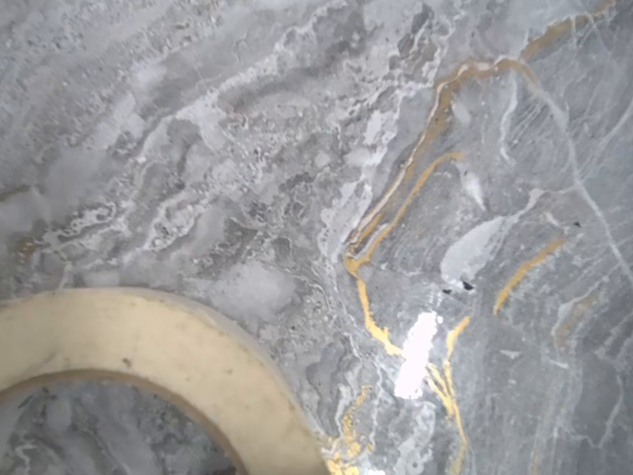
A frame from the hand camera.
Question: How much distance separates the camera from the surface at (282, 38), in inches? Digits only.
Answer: 5.7

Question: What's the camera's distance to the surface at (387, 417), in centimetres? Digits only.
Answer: 13.8

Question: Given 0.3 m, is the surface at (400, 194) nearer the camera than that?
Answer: Yes.

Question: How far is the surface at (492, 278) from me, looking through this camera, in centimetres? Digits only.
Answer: 14.8

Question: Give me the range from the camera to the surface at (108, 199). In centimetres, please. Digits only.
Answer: 13.0

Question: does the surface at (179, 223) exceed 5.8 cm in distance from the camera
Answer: Yes.

